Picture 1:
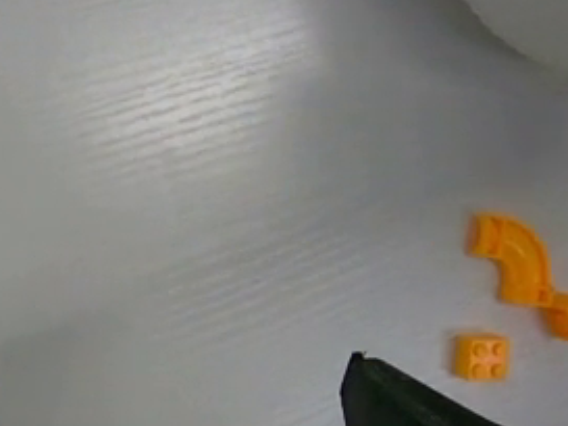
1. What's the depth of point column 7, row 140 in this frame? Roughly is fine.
26 centimeters
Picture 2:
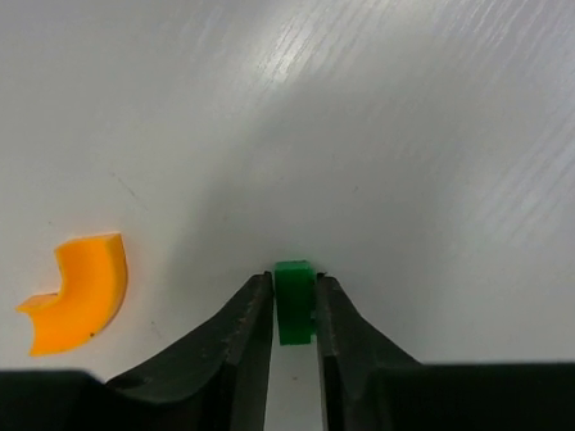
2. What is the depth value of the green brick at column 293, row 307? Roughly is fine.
14 centimeters
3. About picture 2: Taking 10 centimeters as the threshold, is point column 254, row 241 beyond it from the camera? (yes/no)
yes
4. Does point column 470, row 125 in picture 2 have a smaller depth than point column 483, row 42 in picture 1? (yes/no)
yes
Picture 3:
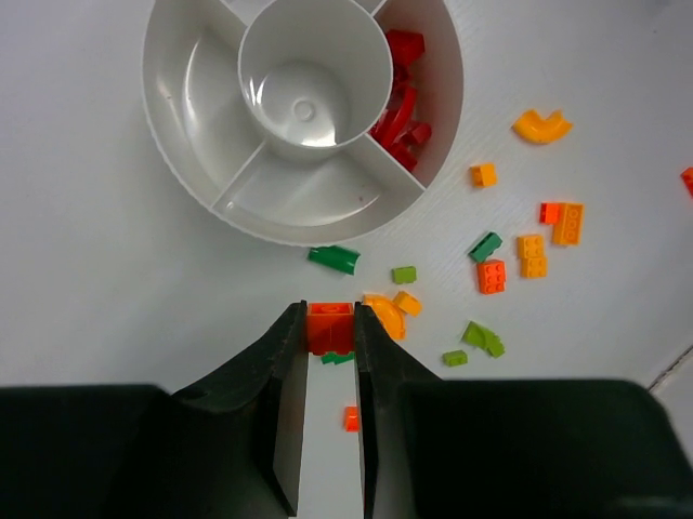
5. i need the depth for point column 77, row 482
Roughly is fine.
3 centimeters
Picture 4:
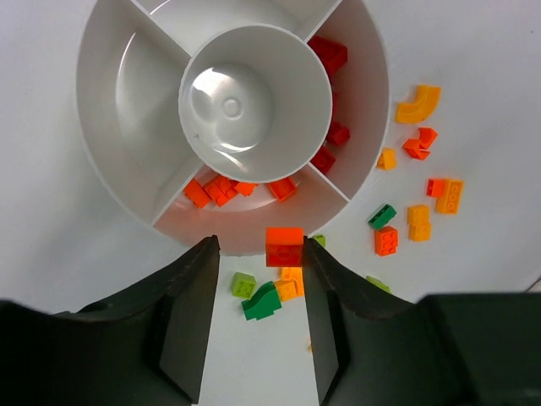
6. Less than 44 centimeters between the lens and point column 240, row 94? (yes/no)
yes
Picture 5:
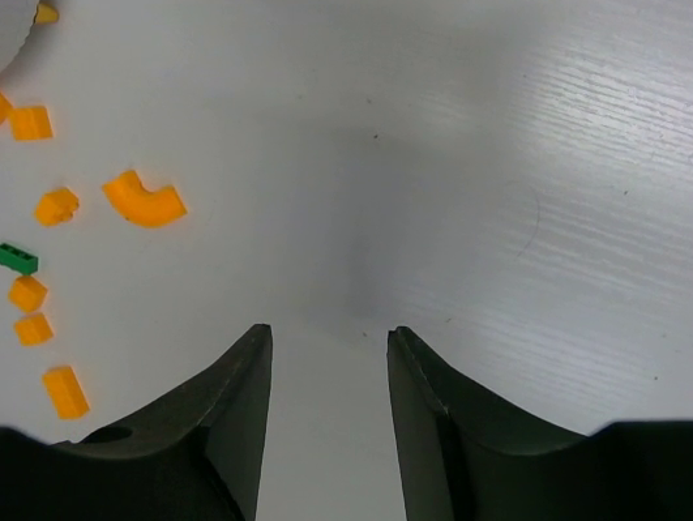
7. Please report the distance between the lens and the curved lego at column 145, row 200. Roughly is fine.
25 centimeters
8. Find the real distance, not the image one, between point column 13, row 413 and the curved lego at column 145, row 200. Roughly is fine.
20 centimeters
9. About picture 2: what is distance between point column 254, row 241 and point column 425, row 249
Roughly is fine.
5 centimeters
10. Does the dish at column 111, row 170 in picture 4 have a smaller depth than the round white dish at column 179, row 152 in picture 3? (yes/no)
yes
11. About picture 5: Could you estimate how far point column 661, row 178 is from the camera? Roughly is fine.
20 centimeters
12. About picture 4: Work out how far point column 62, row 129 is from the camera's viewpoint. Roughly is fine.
22 centimeters
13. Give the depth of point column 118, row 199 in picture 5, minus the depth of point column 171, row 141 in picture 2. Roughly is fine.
11 centimeters
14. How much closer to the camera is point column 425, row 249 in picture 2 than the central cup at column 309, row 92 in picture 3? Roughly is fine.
12 centimeters
